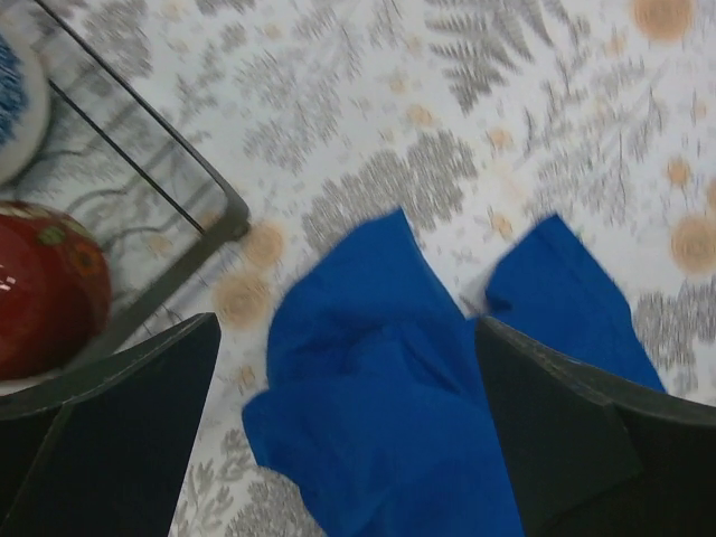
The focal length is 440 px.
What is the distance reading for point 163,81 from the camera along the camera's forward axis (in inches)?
12.01

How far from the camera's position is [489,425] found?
24.2 centimetres

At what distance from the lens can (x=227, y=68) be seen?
1.004 ft

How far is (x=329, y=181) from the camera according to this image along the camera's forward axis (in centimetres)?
30.6

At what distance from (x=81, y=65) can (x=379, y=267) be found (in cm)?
25.2

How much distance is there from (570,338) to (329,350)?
0.538ft

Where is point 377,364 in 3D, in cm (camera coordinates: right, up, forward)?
(1.6, -5.2, 25.2)

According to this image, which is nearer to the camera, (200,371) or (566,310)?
(200,371)

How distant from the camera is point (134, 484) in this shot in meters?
0.094

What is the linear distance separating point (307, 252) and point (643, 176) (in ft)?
0.808

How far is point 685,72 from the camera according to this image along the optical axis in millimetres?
313

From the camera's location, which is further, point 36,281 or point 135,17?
point 135,17

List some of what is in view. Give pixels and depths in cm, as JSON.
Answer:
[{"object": "blue cloth", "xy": [414, 392], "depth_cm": 24.5}, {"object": "red bowl", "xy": [45, 285], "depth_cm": 23.4}]

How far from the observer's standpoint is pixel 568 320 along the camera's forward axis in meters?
0.297

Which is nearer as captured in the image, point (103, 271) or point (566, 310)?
point (103, 271)

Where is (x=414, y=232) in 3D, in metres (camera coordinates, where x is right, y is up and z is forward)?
(0.045, 0.028, 0.306)

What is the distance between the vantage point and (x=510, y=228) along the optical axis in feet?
1.010

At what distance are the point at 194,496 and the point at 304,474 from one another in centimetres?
10.6
